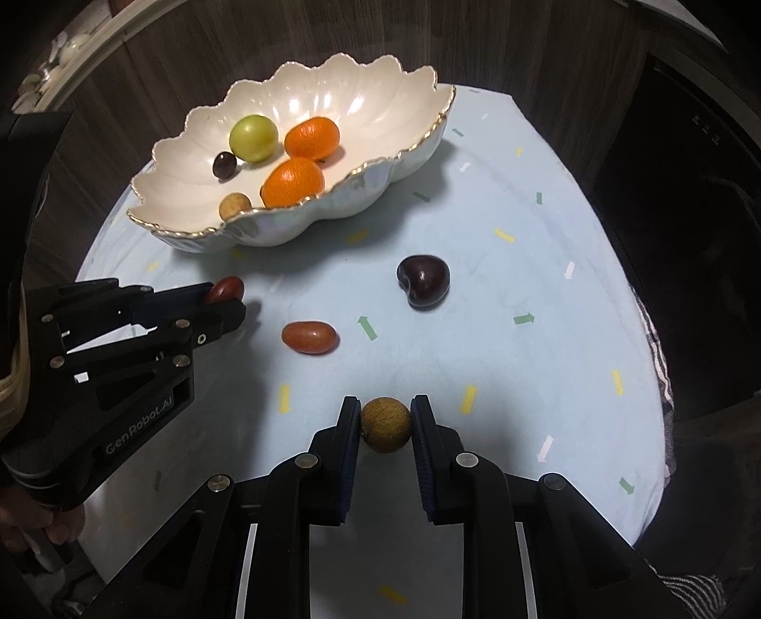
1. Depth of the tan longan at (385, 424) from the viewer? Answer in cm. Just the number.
10.5
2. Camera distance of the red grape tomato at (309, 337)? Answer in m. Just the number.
0.153
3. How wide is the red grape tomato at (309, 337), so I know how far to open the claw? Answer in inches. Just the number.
0.7
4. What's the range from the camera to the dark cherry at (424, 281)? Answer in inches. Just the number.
6.0
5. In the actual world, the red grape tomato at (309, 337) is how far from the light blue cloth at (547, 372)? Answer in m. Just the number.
0.131
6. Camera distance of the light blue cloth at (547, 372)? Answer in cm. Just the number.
14.3
